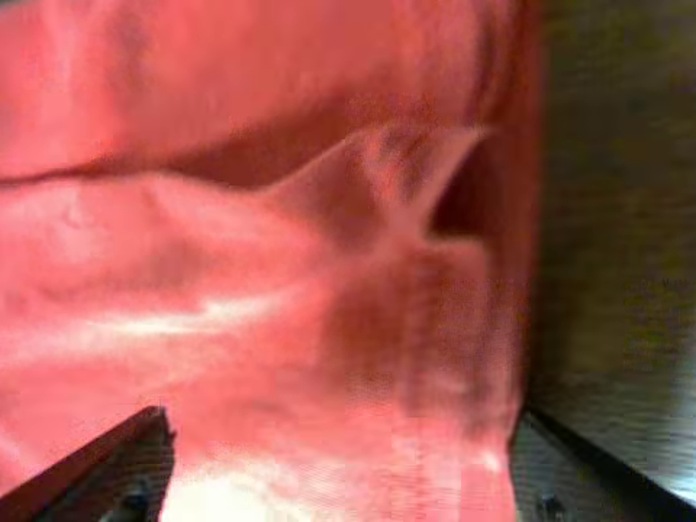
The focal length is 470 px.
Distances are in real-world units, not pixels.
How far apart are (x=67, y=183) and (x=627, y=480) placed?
0.498ft

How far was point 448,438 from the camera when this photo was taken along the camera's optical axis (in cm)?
10.6

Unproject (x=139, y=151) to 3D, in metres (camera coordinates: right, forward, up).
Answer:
(-0.056, 0.125, 0.029)

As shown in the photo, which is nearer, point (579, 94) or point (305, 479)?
point (579, 94)

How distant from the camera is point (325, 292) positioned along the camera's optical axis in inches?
4.30

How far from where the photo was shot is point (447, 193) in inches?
3.61

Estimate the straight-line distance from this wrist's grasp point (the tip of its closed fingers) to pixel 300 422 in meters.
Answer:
0.030

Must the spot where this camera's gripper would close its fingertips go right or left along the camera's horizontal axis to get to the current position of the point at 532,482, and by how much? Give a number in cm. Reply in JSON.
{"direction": "right", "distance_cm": 3.5}

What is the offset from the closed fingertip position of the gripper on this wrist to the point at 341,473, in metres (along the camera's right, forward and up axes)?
(0.000, 0.026, -0.020)

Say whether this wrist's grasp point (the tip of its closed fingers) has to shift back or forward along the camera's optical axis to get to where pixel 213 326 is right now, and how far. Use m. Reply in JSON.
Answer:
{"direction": "forward", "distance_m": 0.032}

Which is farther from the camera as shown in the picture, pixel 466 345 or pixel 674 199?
pixel 466 345

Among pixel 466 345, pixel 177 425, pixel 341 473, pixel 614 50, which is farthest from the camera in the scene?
pixel 177 425

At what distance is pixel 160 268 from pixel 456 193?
0.084 m

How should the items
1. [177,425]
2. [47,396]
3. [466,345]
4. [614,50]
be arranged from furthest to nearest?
1. [47,396]
2. [177,425]
3. [466,345]
4. [614,50]

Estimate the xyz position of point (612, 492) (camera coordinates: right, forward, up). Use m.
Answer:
(0.035, 0.063, -0.031)

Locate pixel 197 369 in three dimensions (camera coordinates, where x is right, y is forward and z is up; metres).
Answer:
(-0.043, 0.133, -0.031)

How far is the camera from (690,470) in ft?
0.282

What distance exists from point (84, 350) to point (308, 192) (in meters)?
0.102

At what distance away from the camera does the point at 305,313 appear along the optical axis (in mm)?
113

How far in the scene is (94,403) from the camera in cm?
15.8

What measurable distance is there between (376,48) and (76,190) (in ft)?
0.325

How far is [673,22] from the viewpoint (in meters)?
0.072

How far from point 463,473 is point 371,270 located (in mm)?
51

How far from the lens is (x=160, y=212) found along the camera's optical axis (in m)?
0.125

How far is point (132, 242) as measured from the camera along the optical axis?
13.2 cm

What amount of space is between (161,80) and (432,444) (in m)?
0.110
